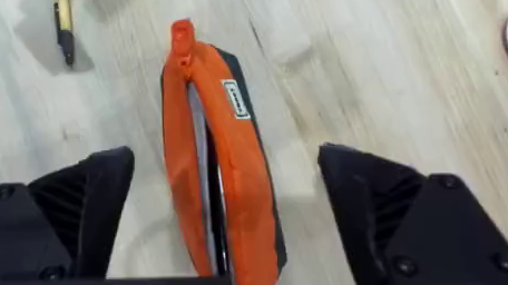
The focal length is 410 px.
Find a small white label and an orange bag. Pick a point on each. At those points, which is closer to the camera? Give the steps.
Small white label: at (231, 84), depth ≈ 35.1 cm
Orange bag: at (215, 160), depth ≈ 29.5 cm
Comparison: 29.5 < 35.1
Answer: orange bag
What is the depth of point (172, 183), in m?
0.341
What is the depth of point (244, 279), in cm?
29.1
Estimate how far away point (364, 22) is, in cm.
39.2
